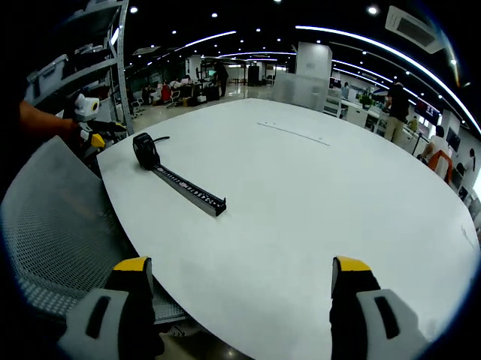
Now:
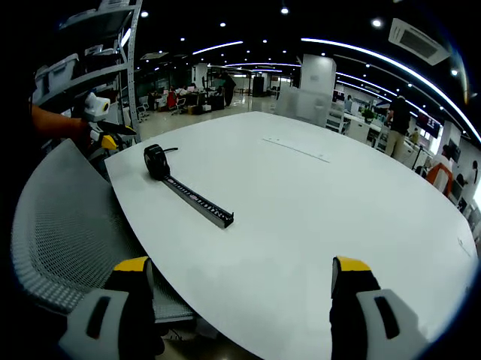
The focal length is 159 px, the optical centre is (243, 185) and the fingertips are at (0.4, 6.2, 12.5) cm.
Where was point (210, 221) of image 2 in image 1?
[200, 209]
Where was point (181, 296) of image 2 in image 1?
[171, 296]
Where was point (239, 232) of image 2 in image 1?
[232, 220]
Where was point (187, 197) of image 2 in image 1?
[177, 185]
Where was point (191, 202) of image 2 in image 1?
[181, 189]
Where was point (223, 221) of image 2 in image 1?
[215, 209]
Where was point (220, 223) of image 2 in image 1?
[211, 211]
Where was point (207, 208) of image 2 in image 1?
[198, 195]
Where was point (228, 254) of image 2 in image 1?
[221, 245]
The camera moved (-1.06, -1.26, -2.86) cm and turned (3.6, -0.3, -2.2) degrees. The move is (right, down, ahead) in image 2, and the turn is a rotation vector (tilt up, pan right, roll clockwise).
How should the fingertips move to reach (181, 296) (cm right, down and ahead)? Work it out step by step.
Match in image 1: (171, 296)
Lens distortion: too large to triangulate
Depth ≈ 17.2 cm
Right of the camera ≈ -8.7 cm
Down from the camera ≈ 15.8 cm
Offset = (right, down, depth) - fingertips = (-8.7, 15.8, 17.2) - (0.4, 6.2, 12.5) = (-9.1, 9.6, 4.7) cm
If I closed now, would that point be between the fingertips? no
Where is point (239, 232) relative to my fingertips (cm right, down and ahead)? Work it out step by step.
Match in image 1: (232, 220)
Lens distortion: small
With the camera's turn undone = (232, 220) rotated by (-3.6, 0.3, 2.2) degrees = (231, 230)
Parallax in x = 231 - 239 = -8 px, too small to triangulate
Depth ≈ 27.7 cm
Right of the camera ≈ -0.7 cm
Down from the camera ≈ 8.6 cm
Offset = (right, down, depth) - fingertips = (-0.7, 8.6, 27.7) - (0.4, 6.2, 12.5) = (-1.1, 2.4, 15.2) cm
If I closed now, would that point be between the fingertips? no
